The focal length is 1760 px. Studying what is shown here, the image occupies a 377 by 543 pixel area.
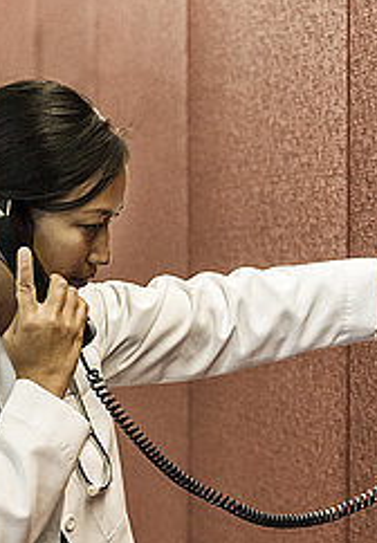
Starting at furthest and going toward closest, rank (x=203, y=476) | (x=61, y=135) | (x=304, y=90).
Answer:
(x=203, y=476) > (x=304, y=90) > (x=61, y=135)

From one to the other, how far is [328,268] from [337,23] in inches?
14.3

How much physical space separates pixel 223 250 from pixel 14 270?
979 millimetres

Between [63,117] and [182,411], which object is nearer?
[63,117]

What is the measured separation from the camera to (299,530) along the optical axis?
2511 millimetres

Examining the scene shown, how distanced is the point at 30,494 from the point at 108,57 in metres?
1.89

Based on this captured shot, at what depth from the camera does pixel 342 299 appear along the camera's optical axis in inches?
83.3

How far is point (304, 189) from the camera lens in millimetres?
2483

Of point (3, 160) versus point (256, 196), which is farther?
point (256, 196)

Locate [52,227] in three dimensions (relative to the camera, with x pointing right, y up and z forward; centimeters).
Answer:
(-15, 5, 195)

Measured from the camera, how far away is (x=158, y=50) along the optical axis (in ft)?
10.7

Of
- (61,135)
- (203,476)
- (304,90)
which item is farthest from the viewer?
(203,476)

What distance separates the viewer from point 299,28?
98.2 inches

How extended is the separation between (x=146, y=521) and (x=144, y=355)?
129cm

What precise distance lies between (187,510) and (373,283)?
1183mm

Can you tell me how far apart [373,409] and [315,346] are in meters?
0.12

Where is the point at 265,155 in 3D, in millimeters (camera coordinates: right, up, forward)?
(116, 173, 2663)

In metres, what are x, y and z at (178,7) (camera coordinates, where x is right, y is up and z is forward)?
(-0.02, 0.46, 3.15)

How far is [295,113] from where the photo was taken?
251cm

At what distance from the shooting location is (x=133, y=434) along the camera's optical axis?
252 cm

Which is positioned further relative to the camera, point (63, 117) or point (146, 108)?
point (146, 108)

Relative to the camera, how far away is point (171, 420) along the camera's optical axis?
3247mm

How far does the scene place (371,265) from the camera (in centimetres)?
211
